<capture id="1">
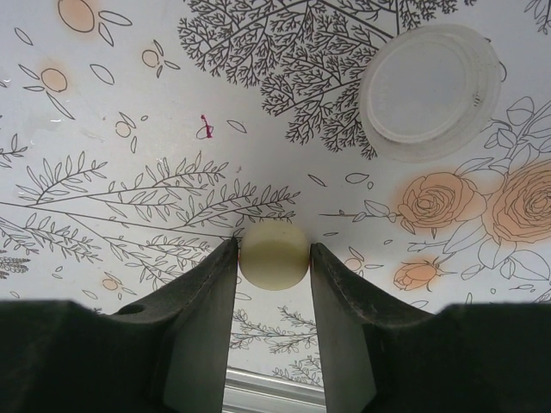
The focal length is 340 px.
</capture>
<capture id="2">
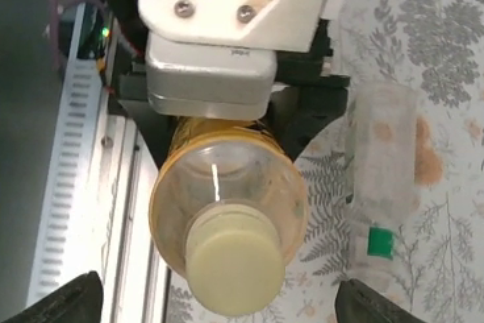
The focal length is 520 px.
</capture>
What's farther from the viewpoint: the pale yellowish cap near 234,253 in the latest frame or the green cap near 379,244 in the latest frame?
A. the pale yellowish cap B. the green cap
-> B
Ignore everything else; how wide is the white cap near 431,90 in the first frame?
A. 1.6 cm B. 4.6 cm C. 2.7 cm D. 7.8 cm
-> B
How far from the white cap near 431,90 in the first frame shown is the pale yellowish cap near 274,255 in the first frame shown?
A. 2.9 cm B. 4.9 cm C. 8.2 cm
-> C
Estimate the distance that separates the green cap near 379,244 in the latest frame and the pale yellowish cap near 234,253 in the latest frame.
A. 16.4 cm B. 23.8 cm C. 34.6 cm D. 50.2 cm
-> C
